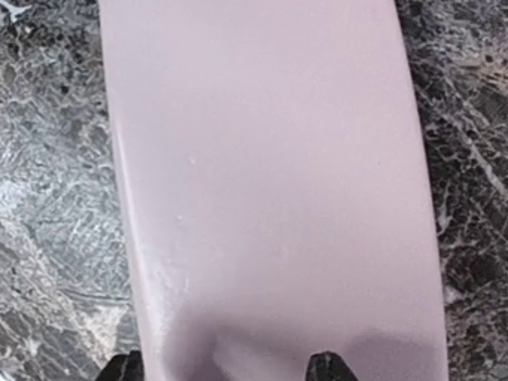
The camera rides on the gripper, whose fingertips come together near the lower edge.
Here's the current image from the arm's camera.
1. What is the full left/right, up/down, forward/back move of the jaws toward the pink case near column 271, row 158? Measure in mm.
Right 10 millimetres, up 34 millimetres, forward 30 millimetres.
